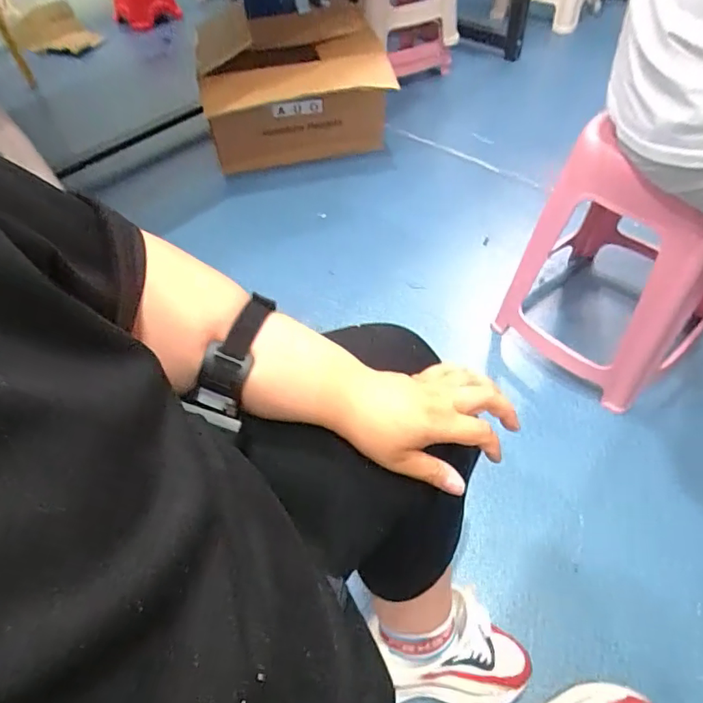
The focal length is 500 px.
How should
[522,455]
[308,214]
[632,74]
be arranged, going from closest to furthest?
1. [632,74]
2. [522,455]
3. [308,214]

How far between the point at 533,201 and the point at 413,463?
1.164 m

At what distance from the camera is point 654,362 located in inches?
36.62

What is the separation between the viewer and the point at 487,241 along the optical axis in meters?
1.346

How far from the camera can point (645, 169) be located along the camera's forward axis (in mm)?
686

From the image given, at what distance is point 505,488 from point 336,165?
102.8 cm

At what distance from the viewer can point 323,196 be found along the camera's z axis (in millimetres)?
1420

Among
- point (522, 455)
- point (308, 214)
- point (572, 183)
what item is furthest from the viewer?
point (308, 214)

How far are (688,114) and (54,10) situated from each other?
2293 mm

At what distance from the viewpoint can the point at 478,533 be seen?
879mm

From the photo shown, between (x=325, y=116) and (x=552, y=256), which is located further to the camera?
(x=325, y=116)

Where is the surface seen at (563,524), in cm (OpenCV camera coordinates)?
(36.9, 30.2, 88.5)

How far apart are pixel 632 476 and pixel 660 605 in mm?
216

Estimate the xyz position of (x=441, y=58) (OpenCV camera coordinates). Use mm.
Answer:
(298, -975, 1665)

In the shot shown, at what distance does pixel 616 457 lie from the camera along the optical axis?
95.3cm

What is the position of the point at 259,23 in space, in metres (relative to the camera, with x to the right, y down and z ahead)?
(-0.262, -0.930, 1.408)

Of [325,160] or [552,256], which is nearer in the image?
[552,256]

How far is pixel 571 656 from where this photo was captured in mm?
761

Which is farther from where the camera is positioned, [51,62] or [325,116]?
[51,62]

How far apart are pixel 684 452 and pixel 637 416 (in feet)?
0.320

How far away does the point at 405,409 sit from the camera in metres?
0.393

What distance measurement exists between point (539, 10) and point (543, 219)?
58.00 inches

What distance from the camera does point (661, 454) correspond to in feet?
3.128
